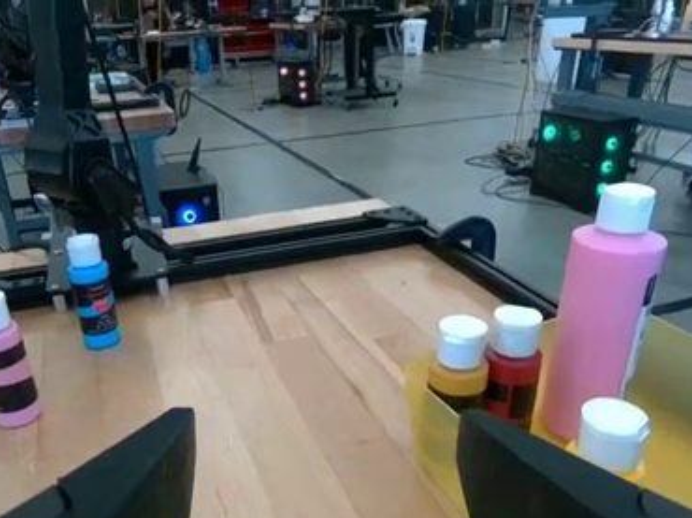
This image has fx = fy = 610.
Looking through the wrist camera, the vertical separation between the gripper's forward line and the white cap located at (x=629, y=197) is 0.8 cm up.
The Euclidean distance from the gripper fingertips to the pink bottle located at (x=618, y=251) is 29.2 cm.
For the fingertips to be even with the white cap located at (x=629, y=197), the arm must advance 24.1 cm.
